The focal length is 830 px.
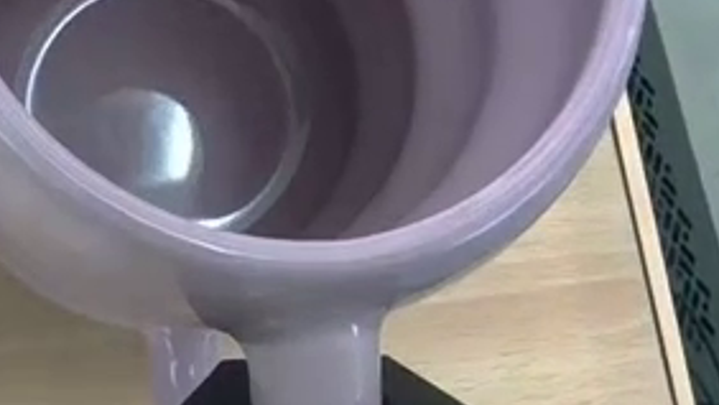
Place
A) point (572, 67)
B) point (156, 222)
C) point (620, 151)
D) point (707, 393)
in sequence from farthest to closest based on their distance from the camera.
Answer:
point (707, 393) → point (620, 151) → point (572, 67) → point (156, 222)

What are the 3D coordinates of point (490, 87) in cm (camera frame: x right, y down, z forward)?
(1.7, -1.6, 11.9)

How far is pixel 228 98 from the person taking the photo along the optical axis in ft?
0.491

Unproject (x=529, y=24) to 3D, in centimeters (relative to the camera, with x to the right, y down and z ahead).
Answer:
(2.1, -2.3, 11.5)

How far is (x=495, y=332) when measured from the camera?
0.675 ft

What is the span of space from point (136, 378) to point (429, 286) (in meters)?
0.101

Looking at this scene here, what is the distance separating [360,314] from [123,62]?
83mm

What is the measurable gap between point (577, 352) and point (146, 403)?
107mm

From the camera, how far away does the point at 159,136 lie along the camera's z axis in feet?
0.479

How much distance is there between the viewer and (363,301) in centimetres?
8.3

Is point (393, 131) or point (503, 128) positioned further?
point (393, 131)

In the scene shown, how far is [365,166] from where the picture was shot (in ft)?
0.463

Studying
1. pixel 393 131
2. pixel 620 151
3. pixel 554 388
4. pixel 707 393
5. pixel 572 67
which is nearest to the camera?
pixel 572 67

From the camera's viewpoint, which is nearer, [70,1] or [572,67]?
[572,67]

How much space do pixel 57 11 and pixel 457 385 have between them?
0.122 meters

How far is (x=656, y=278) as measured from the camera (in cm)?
22.8

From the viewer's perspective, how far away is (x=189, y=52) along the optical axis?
0.149 m

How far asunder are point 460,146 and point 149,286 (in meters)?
0.056

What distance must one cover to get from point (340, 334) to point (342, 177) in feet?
0.208

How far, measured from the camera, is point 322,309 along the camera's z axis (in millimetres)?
81

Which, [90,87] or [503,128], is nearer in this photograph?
[503,128]

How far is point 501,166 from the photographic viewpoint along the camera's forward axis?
0.317 feet

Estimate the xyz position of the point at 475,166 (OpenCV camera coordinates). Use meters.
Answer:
(0.014, -0.004, 0.106)
